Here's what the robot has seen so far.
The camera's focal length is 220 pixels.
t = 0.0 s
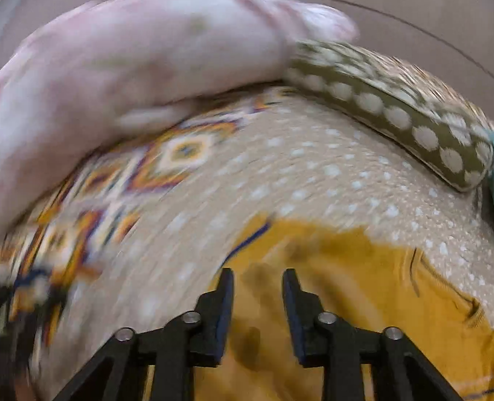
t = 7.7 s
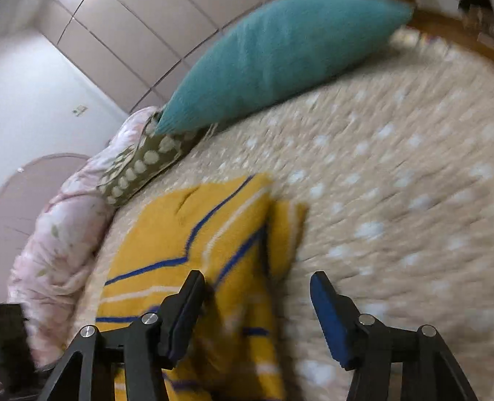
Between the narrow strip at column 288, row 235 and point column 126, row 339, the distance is twelve centimetres.
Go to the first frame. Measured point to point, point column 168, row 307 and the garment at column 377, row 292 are nineteen centimetres apart.
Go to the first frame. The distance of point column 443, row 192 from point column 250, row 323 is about thirty-five centimetres.
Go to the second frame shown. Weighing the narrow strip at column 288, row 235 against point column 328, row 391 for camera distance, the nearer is point column 328, row 391.
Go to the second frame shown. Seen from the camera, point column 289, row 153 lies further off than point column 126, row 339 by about seventeen centimetres.
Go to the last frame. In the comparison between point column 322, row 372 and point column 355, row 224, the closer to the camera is point column 322, row 372.
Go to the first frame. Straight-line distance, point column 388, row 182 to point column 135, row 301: thirty-four centimetres.
